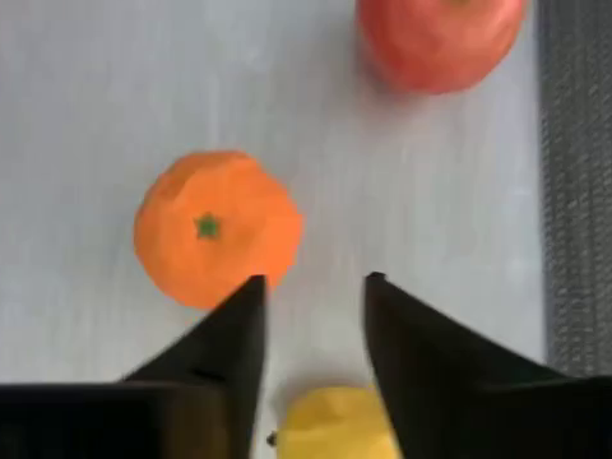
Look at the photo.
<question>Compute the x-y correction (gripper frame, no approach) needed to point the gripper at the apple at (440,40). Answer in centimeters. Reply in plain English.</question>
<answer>The in-plane displacement from the gripper axis to the apple at (440,40) amounts to 5.3 cm right and 6.8 cm up.</answer>
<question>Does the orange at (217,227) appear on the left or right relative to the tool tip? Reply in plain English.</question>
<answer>Relative to the gripper, the orange at (217,227) is on the left.</answer>
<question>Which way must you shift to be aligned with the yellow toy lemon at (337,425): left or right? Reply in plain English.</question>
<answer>Compared with the jaws, the yellow toy lemon at (337,425) is off to the right.</answer>
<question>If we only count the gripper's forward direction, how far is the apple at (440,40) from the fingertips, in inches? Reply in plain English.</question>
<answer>The along-axis distance from the fingertips to the apple at (440,40) works out to 3.5 in.</answer>
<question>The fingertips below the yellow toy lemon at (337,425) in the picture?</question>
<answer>Nope.</answer>
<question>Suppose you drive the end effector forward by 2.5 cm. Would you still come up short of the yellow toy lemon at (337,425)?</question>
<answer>Yep</answer>
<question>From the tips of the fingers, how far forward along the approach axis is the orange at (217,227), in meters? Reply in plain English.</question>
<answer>In the gripper's forward direction, the gap from the tips to the orange at (217,227) measures 0.055 m.</answer>
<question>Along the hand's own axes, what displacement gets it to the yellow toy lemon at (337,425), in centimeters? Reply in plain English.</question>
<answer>Using the gripper's own axes, the move from the fingertips to the yellow toy lemon at (337,425) is 1.2 cm right, 8.5 cm down and 3.8 cm forward.</answer>
